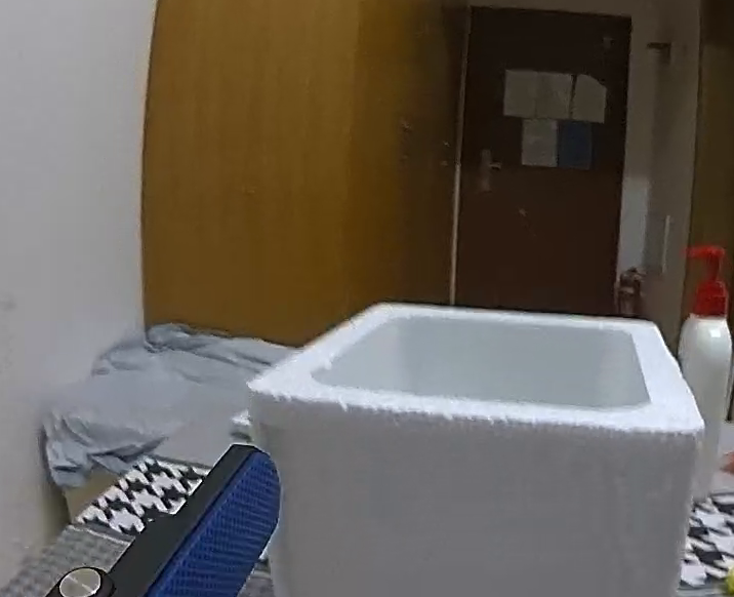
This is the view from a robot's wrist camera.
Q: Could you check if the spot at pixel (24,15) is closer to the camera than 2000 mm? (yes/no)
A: yes
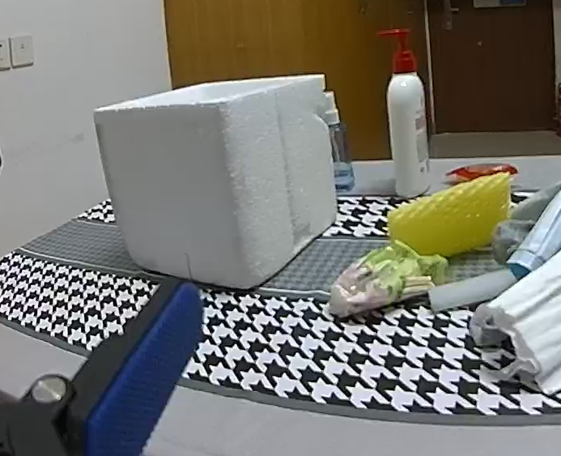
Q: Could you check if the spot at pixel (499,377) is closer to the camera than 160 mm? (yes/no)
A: no
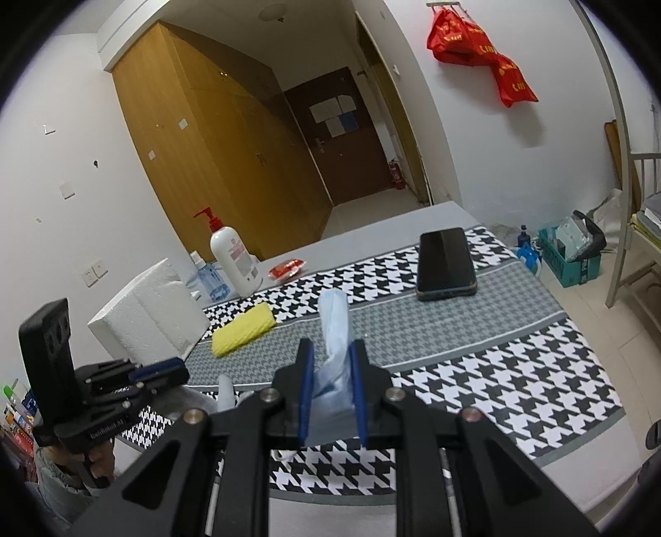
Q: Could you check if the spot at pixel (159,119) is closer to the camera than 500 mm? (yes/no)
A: no
